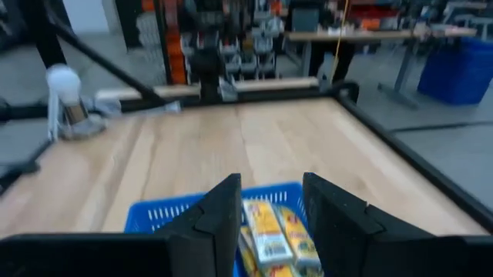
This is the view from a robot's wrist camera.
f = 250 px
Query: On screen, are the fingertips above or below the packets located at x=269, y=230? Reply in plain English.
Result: In the photo, the fingertips are above the packets located at x=269, y=230.
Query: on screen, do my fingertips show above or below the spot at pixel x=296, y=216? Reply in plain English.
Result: In the camera image, the fingertips are above the spot at pixel x=296, y=216.
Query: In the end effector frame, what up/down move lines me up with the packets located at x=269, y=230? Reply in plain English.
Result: 5.8 inches down.
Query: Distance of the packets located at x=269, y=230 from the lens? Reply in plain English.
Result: It's roughly 11.5 inches from the lens.
